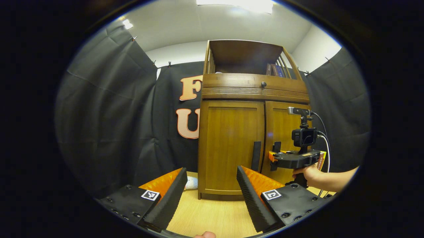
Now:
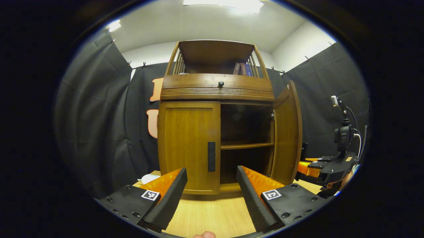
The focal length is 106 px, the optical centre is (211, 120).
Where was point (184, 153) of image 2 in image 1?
[226, 153]
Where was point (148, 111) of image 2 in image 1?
[178, 111]
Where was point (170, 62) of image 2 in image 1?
[205, 61]
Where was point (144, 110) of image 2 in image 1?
[173, 109]
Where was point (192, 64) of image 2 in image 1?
[223, 64]
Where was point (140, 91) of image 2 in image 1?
[168, 90]
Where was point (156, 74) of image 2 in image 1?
[183, 74]
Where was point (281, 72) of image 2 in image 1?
[305, 73]
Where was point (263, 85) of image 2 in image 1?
[298, 87]
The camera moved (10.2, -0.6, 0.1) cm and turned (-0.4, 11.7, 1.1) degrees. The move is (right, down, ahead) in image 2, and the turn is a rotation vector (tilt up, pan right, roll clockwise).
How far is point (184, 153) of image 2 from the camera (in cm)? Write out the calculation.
Same point in image 1: (226, 153)
Lens distortion: too large to triangulate
Estimated depth ≈ 43.9 cm
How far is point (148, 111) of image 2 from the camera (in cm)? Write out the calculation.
Same point in image 1: (178, 111)
Lens distortion: too large to triangulate
Estimated depth ≈ 94.9 cm
